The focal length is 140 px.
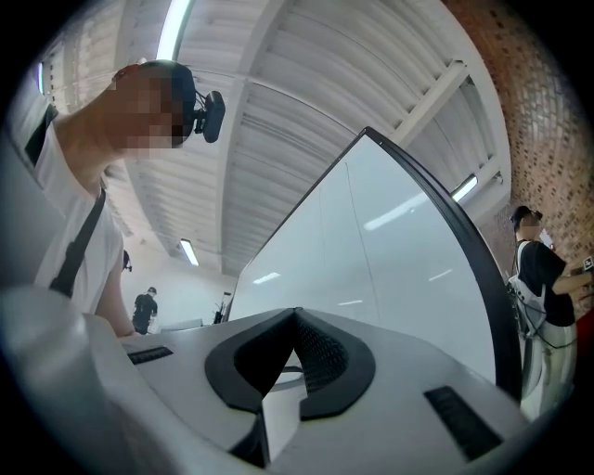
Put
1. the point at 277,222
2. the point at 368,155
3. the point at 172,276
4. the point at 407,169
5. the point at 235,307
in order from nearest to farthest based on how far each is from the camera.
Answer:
the point at 407,169 < the point at 368,155 < the point at 235,307 < the point at 277,222 < the point at 172,276

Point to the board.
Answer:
(390,250)

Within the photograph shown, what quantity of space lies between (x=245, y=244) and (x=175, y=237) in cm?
205.2

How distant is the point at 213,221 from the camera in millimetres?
2496

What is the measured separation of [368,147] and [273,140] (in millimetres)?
1477

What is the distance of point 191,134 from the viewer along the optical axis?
4.109ft

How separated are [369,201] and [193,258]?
3.848 m

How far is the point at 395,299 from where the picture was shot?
134 millimetres

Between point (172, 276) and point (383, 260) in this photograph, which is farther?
point (172, 276)

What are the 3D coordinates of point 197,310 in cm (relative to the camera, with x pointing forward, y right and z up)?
(316.7, -270.8, -209.0)

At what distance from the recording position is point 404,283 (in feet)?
0.437

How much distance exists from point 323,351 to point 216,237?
305.9 centimetres

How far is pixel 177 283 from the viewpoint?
3288 millimetres

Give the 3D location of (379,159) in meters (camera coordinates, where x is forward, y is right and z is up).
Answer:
(0.228, 0.163, 0.148)

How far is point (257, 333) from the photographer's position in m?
0.074

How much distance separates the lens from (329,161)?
1.567 m

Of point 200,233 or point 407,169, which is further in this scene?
point 200,233

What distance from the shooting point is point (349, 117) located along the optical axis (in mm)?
1165
